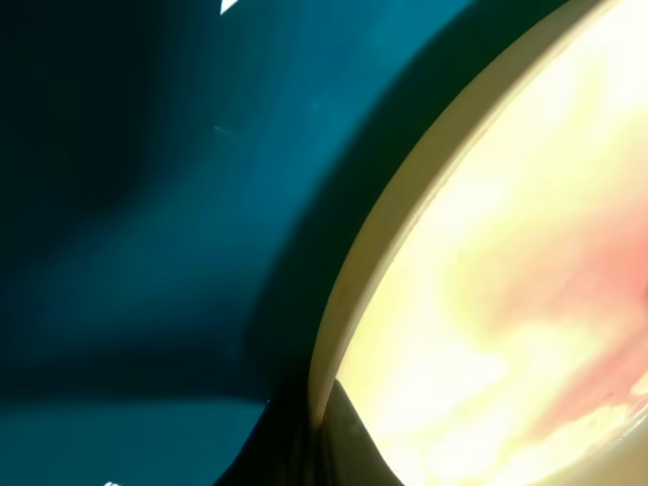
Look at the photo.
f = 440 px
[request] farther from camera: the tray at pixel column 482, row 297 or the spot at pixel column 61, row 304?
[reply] Farther: the tray at pixel column 482, row 297
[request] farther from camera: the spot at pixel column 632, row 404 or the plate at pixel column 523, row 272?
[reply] Farther: the spot at pixel column 632, row 404
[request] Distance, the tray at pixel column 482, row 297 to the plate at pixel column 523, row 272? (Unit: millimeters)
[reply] Close to 12 millimeters.
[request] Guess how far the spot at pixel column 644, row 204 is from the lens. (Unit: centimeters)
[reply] 11.7 centimeters, roughly.
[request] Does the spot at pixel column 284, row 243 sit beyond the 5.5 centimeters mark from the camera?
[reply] yep
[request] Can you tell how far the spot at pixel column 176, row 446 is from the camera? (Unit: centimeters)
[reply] About 9.2 centimeters.
